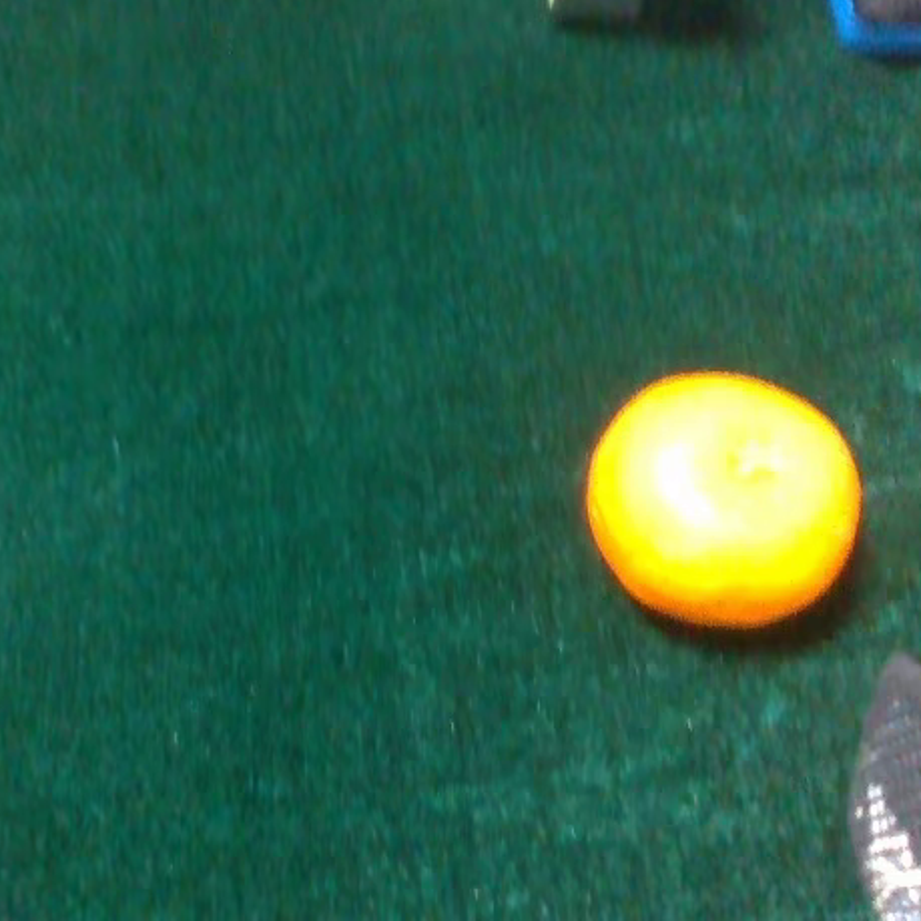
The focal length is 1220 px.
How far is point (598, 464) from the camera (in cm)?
36.0
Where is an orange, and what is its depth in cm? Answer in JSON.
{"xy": [725, 484], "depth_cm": 33.5}
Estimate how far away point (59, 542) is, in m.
0.39
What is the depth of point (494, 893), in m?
0.34
